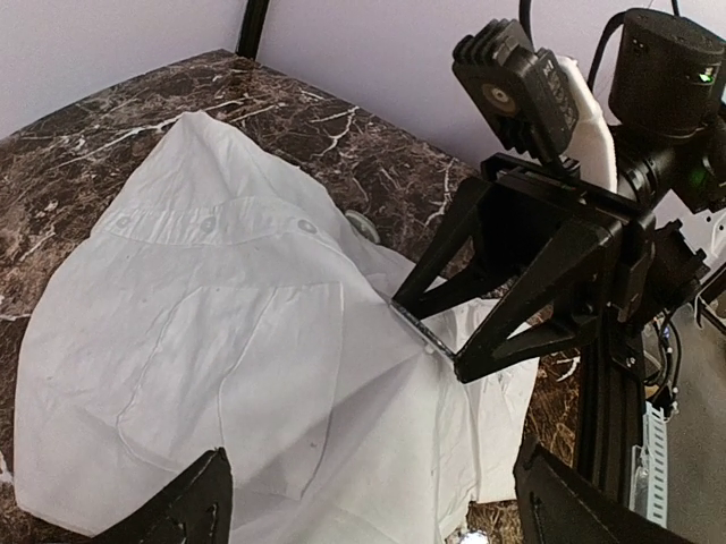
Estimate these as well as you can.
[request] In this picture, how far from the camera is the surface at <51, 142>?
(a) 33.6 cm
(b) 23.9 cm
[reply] (a) 33.6 cm
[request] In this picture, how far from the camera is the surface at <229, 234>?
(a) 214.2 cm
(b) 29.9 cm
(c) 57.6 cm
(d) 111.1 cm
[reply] (b) 29.9 cm
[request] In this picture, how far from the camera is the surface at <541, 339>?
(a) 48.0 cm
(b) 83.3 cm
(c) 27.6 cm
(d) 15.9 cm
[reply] (d) 15.9 cm
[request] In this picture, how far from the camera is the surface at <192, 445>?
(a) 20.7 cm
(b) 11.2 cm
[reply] (a) 20.7 cm
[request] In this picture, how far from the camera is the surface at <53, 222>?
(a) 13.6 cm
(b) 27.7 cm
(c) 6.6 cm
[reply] (b) 27.7 cm
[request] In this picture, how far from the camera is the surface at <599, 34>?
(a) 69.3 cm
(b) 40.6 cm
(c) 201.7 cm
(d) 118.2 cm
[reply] (b) 40.6 cm
